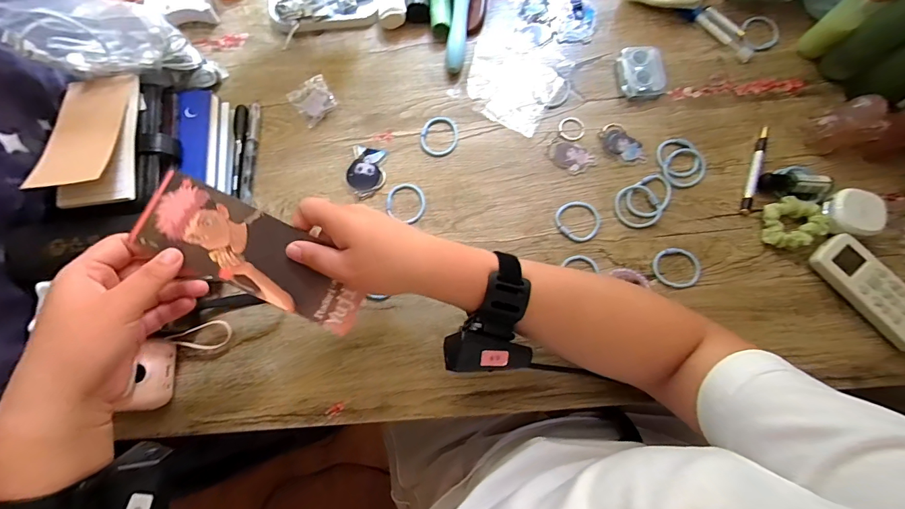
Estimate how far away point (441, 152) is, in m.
0.482
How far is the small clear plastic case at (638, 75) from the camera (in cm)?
49.2
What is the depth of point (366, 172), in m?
0.472
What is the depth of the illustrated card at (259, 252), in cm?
33.7
